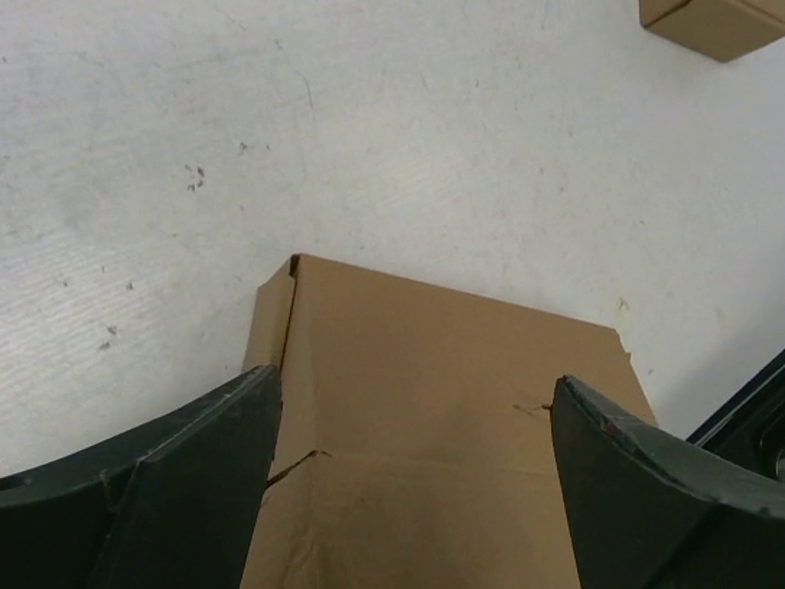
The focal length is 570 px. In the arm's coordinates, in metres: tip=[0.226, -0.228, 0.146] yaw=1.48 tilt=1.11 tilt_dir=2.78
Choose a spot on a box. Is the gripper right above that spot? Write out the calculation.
Box: at (411, 513)
Going straight down, the gripper lands at: (348, 387)
Offset right in the image ≈ 0.017 m
Offset up in the image ≈ -0.040 m
Image right, in the arm's axes = (cos(yaw), sin(yaw)) = (cos(1.48), sin(1.48)) = (0.091, 0.996)
Image up, in the arm's axes = (-sin(yaw), cos(yaw)) = (-0.996, 0.091)
Move = offset right · image right + offset up · image up = 0.017 · (0.091, 0.996) + (-0.040) · (-0.996, 0.091) = (0.041, 0.013) m
Goal = tip + move = (0.226, -0.228) + (0.041, 0.013) = (0.267, -0.215) m
Distance to move = √(0.041² + 0.013²) = 0.043 m
Lined up (within 0.02 m)? 0.043 ≥ 0.02, so no
